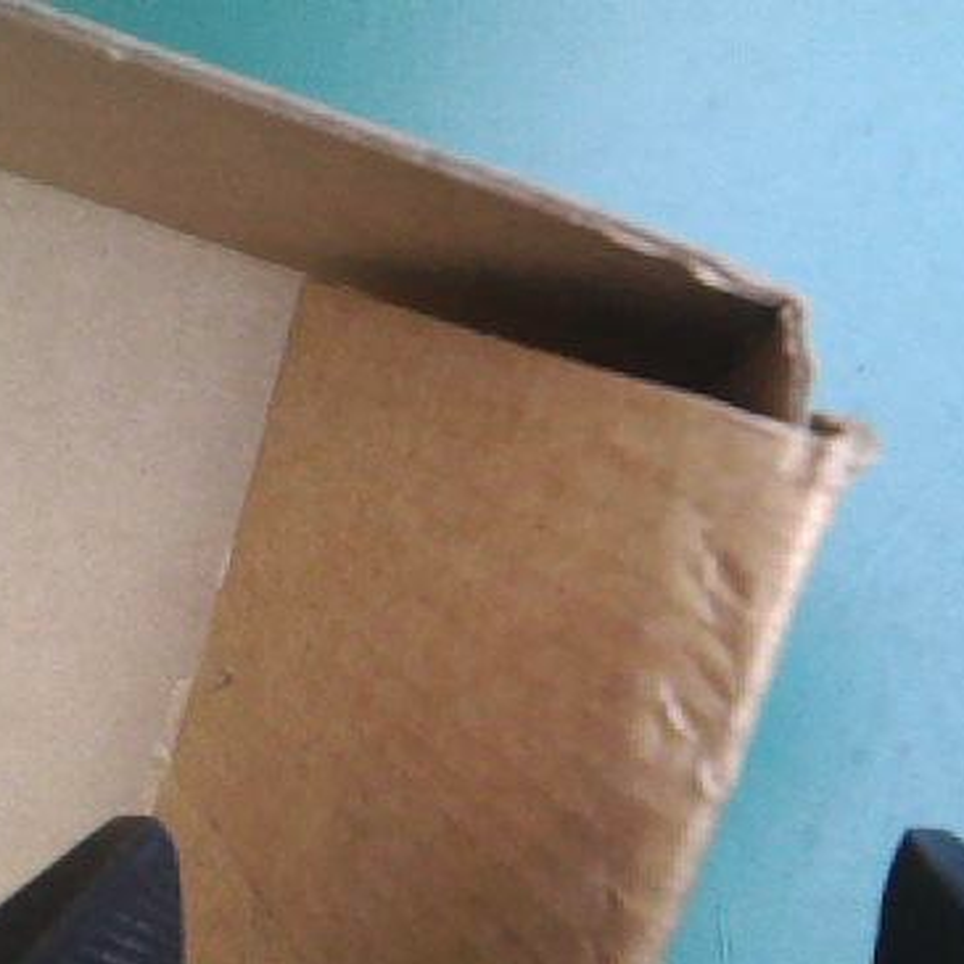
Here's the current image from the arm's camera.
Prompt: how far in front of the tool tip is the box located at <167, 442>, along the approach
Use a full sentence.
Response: The remaining forward travel before the fingers are even with the box located at <167, 442> is 9.5 cm.

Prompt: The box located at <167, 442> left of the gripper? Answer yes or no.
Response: Yes

